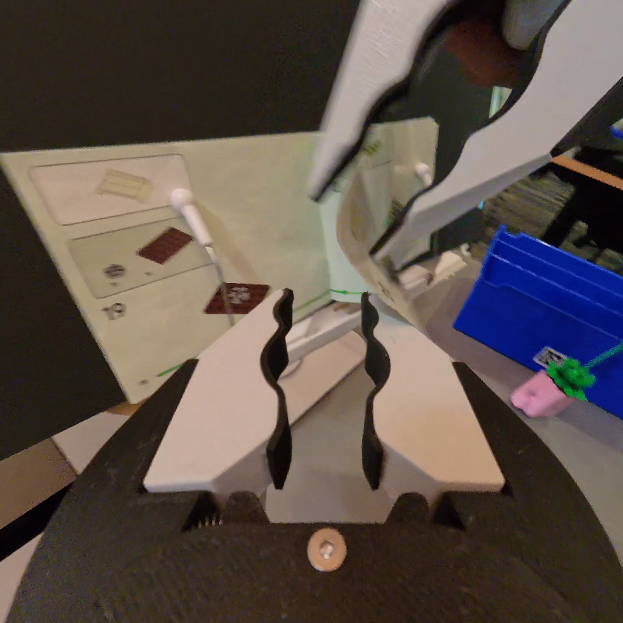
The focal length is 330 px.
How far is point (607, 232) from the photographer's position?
171.3 cm

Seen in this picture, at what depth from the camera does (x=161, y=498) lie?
6.1cm

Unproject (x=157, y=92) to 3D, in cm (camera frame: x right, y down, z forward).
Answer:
(-5.8, -8.3, 13.4)

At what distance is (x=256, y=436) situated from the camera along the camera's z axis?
7.2 cm

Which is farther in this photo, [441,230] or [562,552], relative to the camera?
[441,230]

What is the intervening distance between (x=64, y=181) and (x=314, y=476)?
0.263 metres

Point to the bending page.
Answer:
[358,243]

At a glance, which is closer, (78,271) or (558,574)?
(558,574)

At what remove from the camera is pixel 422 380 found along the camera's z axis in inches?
3.35

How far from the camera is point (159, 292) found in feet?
0.484

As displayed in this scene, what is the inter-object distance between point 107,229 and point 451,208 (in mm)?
127

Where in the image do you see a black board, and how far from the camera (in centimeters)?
[113,45], 12.2 centimeters

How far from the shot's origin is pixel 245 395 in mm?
83

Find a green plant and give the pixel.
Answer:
(549, 389)

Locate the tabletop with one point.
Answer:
(583, 458)

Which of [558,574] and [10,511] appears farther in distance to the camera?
[10,511]

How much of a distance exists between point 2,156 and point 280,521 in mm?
264

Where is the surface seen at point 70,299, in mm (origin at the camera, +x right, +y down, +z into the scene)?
(-89, -4, 129)

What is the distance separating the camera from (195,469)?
6.6 cm

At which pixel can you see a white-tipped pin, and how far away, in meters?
(191, 212), 0.146 meters

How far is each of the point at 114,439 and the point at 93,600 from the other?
31mm

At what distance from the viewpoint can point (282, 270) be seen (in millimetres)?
191

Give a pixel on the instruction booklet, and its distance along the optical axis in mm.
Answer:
(268, 207), 177 mm
